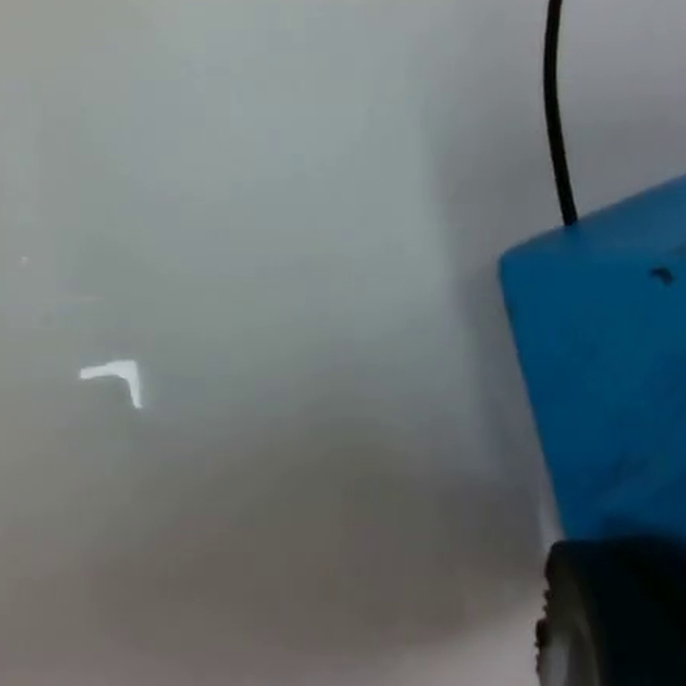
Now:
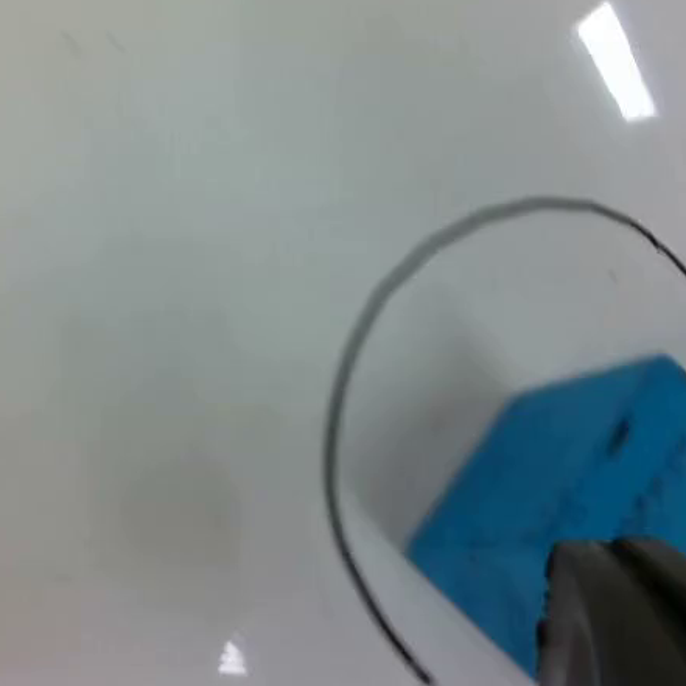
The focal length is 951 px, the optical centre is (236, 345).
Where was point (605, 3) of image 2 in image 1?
out of view
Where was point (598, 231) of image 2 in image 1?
out of view
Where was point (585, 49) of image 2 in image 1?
out of view
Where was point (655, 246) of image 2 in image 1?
out of view
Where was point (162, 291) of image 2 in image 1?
out of view
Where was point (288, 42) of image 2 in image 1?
out of view
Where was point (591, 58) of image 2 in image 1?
out of view
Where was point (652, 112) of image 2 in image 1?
out of view
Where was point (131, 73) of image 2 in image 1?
out of view
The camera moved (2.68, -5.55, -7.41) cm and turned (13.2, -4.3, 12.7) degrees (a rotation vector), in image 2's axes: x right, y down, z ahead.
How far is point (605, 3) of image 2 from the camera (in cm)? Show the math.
In image 1: out of view, so can't triangulate
Estimated depth: about 29.0 cm
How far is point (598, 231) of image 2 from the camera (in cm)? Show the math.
In image 1: out of view, so can't triangulate
Estimated depth: about 27.2 cm
